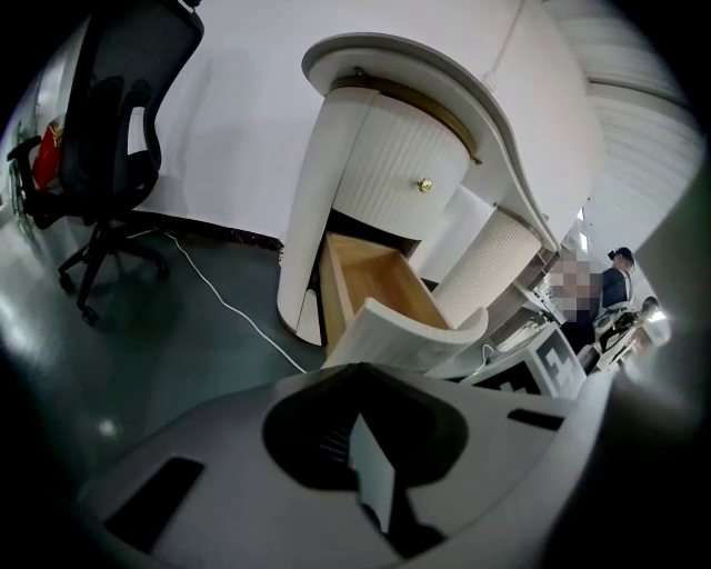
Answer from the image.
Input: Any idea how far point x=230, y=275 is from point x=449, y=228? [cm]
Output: 113.7
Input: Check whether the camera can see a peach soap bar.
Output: Nope
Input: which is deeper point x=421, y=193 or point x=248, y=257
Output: point x=248, y=257
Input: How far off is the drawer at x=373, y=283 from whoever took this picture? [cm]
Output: 46.3
